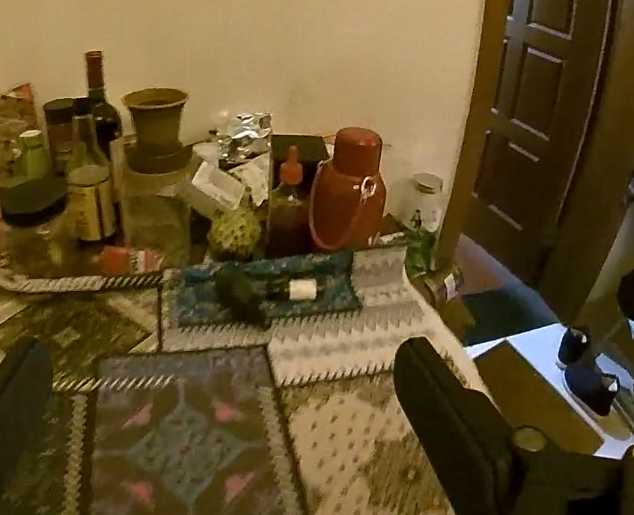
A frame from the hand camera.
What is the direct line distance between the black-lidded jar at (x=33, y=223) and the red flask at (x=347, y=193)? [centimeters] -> 38.9
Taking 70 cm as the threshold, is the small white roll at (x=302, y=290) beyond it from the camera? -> No.
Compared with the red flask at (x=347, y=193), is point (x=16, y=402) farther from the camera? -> No.
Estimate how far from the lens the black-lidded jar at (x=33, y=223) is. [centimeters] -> 45.5
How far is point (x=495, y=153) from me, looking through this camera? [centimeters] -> 187.9
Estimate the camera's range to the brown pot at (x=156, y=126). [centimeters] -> 52.1
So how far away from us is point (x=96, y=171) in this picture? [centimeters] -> 58.1
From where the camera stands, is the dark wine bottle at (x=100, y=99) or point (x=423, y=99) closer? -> dark wine bottle at (x=100, y=99)
